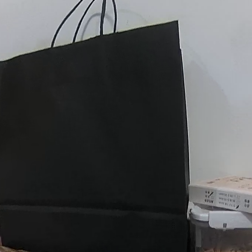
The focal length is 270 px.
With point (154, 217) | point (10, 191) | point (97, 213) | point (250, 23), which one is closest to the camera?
point (154, 217)

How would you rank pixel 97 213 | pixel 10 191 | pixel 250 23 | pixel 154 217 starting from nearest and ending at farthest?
pixel 154 217 < pixel 97 213 < pixel 10 191 < pixel 250 23

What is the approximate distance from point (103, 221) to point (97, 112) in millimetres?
121

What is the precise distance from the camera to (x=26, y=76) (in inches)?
13.12

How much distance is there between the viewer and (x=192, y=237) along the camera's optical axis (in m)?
0.27

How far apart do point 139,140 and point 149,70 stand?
7.2 cm

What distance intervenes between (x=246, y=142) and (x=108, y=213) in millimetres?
217

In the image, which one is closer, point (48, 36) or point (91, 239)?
point (91, 239)

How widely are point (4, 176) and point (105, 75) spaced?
187mm

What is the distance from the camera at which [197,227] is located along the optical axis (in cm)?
27.6

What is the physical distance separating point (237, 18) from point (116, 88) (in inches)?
9.01

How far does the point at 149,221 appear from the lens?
0.897 ft

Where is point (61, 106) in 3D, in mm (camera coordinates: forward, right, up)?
(313, -74, 24)

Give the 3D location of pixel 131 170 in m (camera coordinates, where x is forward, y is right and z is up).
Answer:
(0.282, 0.005, -0.046)

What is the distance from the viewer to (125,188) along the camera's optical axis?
0.929 ft

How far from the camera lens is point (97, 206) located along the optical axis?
295 mm

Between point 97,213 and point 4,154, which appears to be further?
point 4,154

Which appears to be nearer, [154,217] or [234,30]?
[154,217]

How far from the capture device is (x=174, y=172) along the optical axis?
26.3 centimetres

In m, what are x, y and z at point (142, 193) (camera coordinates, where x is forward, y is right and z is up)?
(0.277, 0.017, -0.069)

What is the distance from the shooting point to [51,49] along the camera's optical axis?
324 mm

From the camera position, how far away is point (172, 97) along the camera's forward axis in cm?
26.3

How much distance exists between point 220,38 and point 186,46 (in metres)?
0.05
